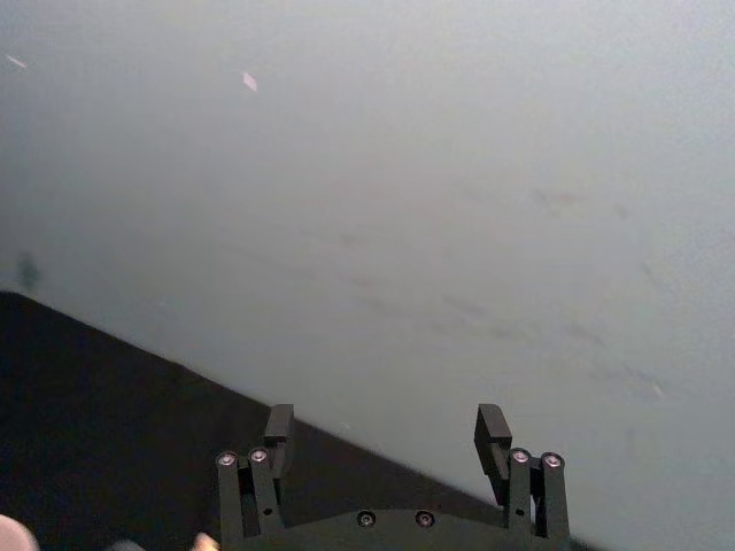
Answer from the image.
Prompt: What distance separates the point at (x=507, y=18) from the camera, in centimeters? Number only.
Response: 32.9

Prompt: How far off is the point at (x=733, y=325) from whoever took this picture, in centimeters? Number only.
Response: 30.7

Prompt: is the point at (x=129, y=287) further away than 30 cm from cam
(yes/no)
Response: Yes.

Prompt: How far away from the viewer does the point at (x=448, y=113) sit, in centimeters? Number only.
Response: 36.6

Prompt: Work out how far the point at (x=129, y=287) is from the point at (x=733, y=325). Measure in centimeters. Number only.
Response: 66.4

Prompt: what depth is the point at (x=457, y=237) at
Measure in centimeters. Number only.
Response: 38.7

